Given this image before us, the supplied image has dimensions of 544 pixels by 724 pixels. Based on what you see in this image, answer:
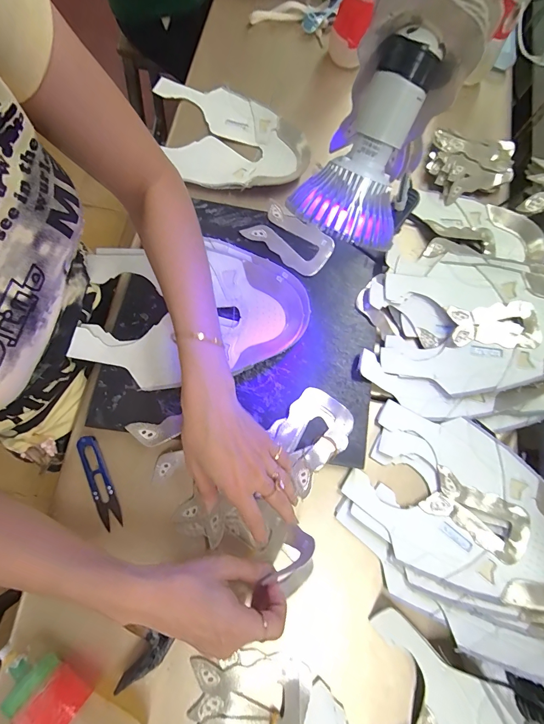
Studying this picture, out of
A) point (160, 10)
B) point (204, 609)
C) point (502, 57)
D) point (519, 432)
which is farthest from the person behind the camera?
point (160, 10)

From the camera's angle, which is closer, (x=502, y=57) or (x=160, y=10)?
(x=502, y=57)

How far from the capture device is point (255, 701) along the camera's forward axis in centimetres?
33.0

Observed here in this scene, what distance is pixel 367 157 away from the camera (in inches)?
9.22

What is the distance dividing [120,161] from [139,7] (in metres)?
0.698

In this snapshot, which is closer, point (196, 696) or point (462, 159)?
point (196, 696)

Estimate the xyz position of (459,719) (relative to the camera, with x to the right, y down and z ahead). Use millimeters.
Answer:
(182, 347, 324)

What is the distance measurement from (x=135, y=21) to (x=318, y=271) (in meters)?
0.747

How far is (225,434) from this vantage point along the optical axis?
0.298 meters

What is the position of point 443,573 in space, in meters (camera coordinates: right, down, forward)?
(0.183, 0.225, 0.356)

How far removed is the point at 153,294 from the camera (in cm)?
39.9

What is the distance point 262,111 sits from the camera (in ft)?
1.623

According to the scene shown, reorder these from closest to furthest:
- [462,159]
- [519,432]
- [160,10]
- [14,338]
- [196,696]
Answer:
[14,338] → [196,696] → [519,432] → [462,159] → [160,10]

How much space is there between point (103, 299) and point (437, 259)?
17.55 inches

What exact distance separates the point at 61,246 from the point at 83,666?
382mm

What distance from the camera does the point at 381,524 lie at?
0.375 metres

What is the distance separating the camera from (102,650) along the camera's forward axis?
0.329m

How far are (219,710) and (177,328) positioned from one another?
0.373m

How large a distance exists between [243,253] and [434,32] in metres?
0.256

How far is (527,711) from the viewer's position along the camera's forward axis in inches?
12.43

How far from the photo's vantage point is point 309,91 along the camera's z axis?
0.568 meters

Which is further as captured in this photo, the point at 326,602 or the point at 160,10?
the point at 160,10

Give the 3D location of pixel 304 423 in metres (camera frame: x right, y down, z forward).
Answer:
(0.036, 0.069, 0.378)
